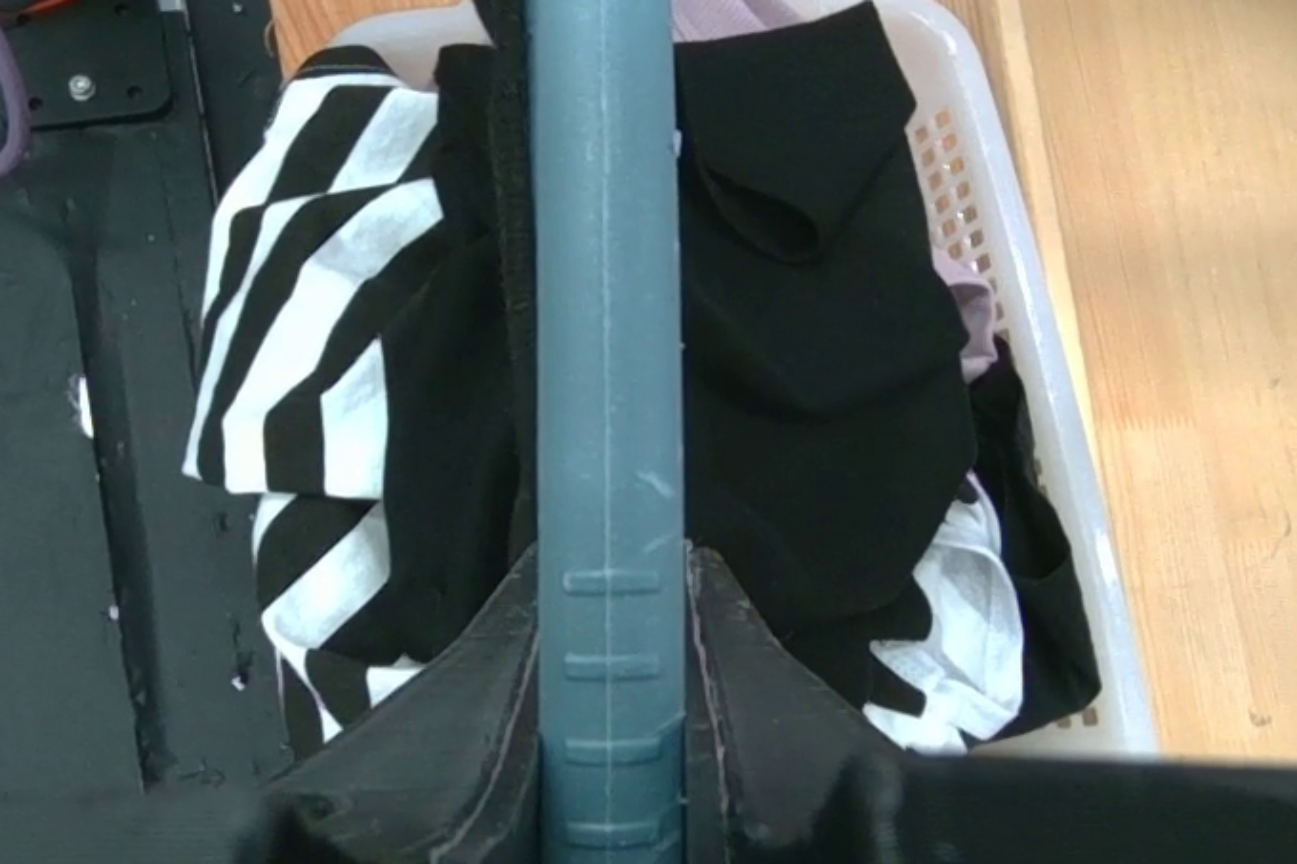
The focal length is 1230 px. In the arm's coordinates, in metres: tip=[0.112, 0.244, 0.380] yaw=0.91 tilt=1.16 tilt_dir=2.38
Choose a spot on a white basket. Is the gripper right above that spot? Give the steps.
White basket: pixel (960, 132)
Spot straight below the gripper: (612, 562)
Error right in the image: about 0.192 m
Error up in the image: about 0.215 m
Image right, in the arm's axes = (cos(yaw), sin(yaw)) = (cos(0.91), sin(0.91)) = (0.614, 0.790)
Image up, in the arm's axes = (-sin(yaw), cos(yaw)) = (-0.790, 0.614)
Move = error right * image right + error up * image up = 0.192 * (0.614, 0.790) + 0.215 * (-0.790, 0.614) = (-0.052, 0.284) m
New position = tip + move = (0.112, 0.244) + (-0.052, 0.284) = (0.060, 0.528) m
Length of the move = sqrt((-0.052)^2 + 0.284^2) = 0.289 m
Lined up (within 0.02 m)? 0.289 >= 0.02, so no
